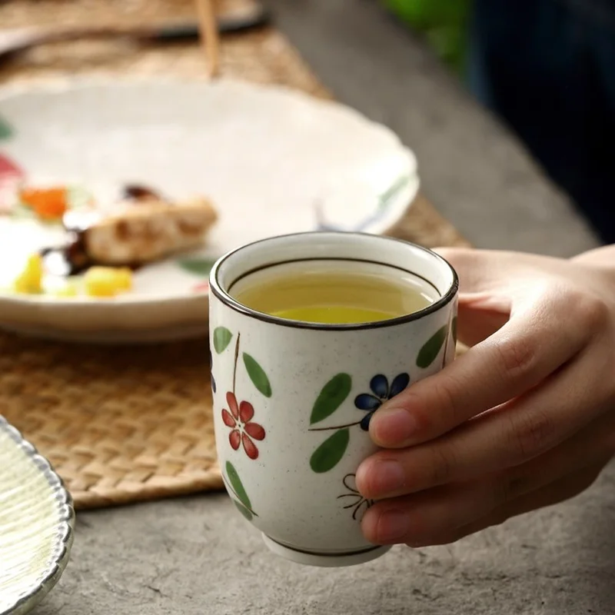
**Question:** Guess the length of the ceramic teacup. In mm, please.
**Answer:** 96 millimetres

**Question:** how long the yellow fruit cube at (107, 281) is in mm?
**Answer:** 21 millimetres

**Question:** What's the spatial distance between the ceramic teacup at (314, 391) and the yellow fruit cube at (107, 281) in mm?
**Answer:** 242 millimetres

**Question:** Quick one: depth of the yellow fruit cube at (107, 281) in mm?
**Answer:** 651 millimetres

